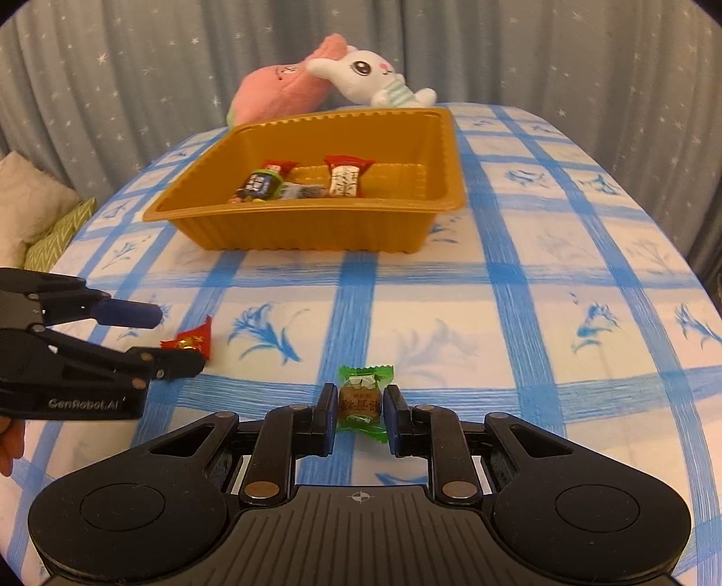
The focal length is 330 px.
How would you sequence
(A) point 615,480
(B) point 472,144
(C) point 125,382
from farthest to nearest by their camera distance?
(B) point 472,144
(C) point 125,382
(A) point 615,480

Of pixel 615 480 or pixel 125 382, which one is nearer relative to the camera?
pixel 615 480

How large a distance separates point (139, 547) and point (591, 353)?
241mm

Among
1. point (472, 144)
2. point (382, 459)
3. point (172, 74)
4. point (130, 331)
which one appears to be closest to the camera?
point (382, 459)

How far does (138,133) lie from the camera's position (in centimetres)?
71.1

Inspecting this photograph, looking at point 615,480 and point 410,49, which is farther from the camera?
point 410,49

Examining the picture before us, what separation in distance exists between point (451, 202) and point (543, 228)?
13.5 centimetres

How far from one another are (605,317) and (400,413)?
0.200 metres

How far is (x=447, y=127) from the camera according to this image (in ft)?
0.950

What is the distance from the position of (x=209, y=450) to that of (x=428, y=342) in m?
0.163

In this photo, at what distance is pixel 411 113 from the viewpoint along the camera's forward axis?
32.9 cm

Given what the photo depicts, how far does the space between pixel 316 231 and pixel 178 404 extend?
16.4 centimetres

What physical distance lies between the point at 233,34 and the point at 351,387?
0.824 m

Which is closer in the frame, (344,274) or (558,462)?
(558,462)

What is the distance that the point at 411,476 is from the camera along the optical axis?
15.4 cm

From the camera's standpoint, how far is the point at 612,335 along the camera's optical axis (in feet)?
0.626

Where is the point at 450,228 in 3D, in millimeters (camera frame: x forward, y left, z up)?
(289, -80, 75)

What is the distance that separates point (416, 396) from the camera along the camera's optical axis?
0.185 meters

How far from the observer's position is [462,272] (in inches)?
9.78

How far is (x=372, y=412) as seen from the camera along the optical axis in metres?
0.133

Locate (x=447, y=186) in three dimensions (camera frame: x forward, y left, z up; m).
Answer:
(0.217, -0.060, 0.087)

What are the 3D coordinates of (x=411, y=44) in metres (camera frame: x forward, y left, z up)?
(0.549, -0.109, 0.572)

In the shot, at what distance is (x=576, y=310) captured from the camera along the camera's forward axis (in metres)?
0.211
